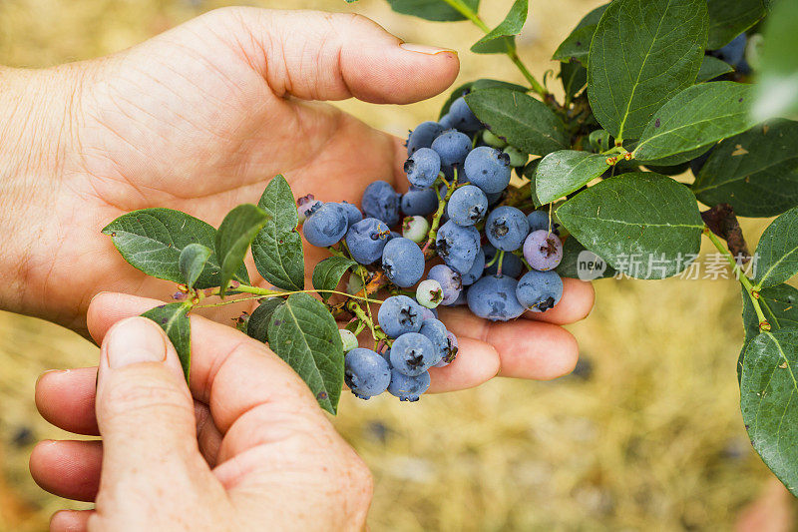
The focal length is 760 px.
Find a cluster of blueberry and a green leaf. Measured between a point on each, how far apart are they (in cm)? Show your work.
Cluster of blueberry: at (451, 235), depth: about 18.9 cm
Green leaf: at (165, 244), depth: about 17.7 cm
Difference in the image plane: about 6.8 cm
Depth difference = 18.9 - 17.7 = 1.2 cm
Total distance = sqrt(difference in the image plane^2 + depth difference^2) = sqrt(6.8^2 + 1.2^2) = 6.9 cm
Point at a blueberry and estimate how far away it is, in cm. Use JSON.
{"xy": [495, 298], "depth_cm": 20.1}
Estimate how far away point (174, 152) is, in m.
0.225
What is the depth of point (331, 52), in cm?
22.6
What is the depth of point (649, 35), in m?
0.167
